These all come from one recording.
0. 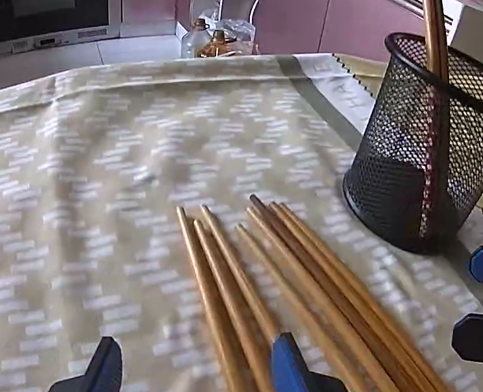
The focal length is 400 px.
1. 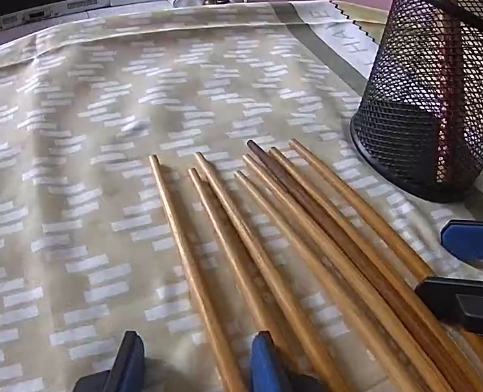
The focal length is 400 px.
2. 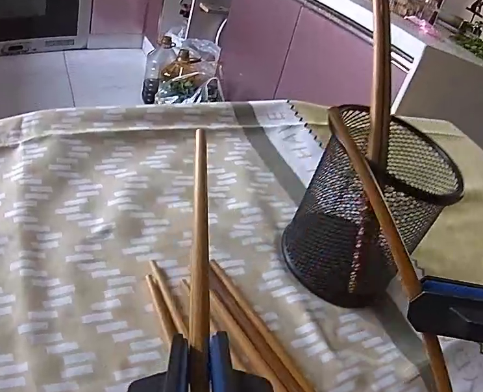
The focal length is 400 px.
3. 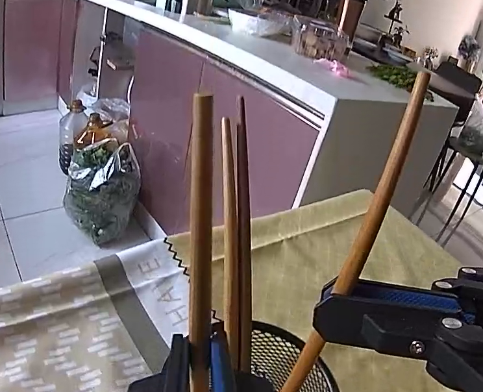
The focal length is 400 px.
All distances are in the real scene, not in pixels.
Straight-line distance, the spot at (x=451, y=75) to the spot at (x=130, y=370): 300.3 cm.
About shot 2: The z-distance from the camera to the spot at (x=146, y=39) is 231.2 cm.
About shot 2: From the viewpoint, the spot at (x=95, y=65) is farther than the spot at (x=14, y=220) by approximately 183.7 cm.
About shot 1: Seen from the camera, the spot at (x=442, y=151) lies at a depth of 17.5 cm.
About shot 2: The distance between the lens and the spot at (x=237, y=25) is 133.1 cm.
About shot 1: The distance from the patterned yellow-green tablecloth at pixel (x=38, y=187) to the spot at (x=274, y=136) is 11.9 cm.
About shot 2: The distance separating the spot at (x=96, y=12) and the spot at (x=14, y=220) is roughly 230.4 cm.
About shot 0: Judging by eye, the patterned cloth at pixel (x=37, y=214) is 18.7 cm from the camera.
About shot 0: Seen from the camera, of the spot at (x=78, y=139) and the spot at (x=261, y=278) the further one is the spot at (x=78, y=139).
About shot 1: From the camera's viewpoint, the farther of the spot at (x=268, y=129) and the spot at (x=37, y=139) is the spot at (x=268, y=129).
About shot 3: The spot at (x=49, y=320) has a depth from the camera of 27.1 cm.
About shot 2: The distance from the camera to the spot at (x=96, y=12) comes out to 210.5 cm.
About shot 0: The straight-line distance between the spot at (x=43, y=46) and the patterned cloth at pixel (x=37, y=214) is 234.1 cm.
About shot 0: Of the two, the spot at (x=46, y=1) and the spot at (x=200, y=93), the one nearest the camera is the spot at (x=200, y=93).
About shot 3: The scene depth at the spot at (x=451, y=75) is 256.0 cm.
